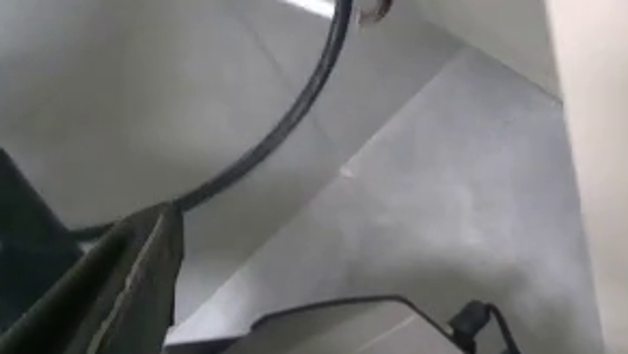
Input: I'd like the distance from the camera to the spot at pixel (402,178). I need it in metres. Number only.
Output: 1.000
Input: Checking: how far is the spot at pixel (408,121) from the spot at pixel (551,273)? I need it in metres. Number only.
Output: 0.312
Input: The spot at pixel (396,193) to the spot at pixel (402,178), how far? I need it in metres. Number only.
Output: 0.024
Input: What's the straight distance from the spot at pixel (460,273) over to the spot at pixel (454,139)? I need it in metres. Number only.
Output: 0.197
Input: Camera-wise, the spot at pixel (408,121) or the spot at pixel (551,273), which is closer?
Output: spot at pixel (551,273)
